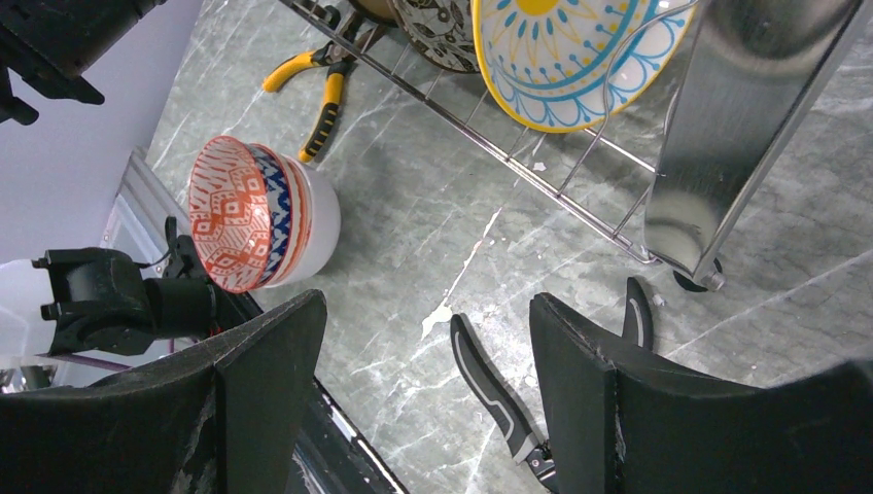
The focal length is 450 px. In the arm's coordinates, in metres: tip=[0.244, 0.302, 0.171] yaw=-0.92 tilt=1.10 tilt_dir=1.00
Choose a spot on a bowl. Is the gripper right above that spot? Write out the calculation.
Bowl: pixel (547, 40)
Where the gripper would land: (578, 300)
Gap right in the image ≈ 0.017 m (measured in the arm's xy plane; from this camera angle, the point appears left of the landing spot)
Gap up in the image ≈ 0.124 m
Image right, in the arm's axes = (cos(yaw), sin(yaw)) = (cos(-0.92), sin(-0.92)) = (0.606, -0.796)
Image up, in the arm's axes = (-sin(yaw), cos(yaw)) = (0.796, 0.606)
Move = gap right × image right + gap up × image up = 0.017 × (0.606, -0.796) + 0.124 × (0.796, 0.606) = (0.109, 0.062) m
Target = tip + move = (0.244, 0.302) + (0.109, 0.062) = (0.353, 0.364) m
Distance to move = √(0.109² + 0.062²) = 0.125 m
Lined up (within 0.02 m)? 0.125 ≥ 0.02, so no
